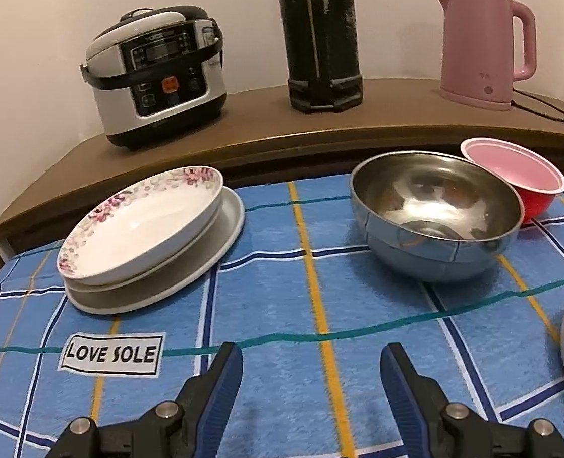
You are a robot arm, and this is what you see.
Of point (x=376, y=100) and point (x=424, y=56), which has the smaller depth? Tell me briefly.
Between point (x=376, y=100) and point (x=424, y=56), the lens is nearest to point (x=376, y=100).
Does the gap between the lens and point (x=283, y=326) exceed 330 mm? (yes/no)
no
Quick one: depth of point (x=268, y=69)? Roughly is fine. Tell me briefly.
The range from the camera to point (x=268, y=69) is 659 mm.
What distance separates point (x=436, y=226) from the camera? Roughly is fine. Tell me briefly.
Measured from the camera, point (x=436, y=226) is 231 mm away.
